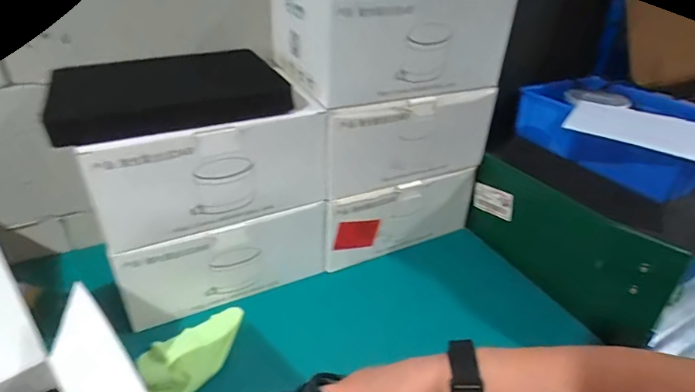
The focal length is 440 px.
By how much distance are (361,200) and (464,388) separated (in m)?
0.304

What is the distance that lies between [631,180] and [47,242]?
0.875 meters

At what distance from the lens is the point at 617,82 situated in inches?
31.18

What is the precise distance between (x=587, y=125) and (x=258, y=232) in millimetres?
550

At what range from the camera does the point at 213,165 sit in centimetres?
49.7

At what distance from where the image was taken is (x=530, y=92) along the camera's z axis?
0.738 metres

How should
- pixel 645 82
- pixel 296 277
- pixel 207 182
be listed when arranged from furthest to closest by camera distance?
pixel 645 82, pixel 296 277, pixel 207 182

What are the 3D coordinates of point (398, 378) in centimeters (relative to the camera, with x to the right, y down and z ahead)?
(4.6, 16.6, 40.1)

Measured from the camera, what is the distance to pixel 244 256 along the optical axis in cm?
57.5

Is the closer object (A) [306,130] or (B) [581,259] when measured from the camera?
(A) [306,130]

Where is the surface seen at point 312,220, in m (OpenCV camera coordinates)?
(-0.049, 0.034, 0.606)

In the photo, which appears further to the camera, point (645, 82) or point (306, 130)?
point (645, 82)

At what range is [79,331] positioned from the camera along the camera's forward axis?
355 millimetres

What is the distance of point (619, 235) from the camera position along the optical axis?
0.534m

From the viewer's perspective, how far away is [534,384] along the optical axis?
361 mm

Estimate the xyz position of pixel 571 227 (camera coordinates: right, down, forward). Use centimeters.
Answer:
(29.8, 4.2, 58.5)

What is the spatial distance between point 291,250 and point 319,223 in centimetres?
5.4

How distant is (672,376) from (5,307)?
21.55 inches

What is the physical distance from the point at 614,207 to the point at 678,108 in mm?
185

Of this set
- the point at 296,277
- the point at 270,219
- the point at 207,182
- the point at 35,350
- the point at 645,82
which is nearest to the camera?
the point at 35,350

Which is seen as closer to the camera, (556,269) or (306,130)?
(306,130)

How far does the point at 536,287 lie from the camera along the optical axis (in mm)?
655

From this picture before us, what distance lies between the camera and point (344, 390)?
1.373 ft
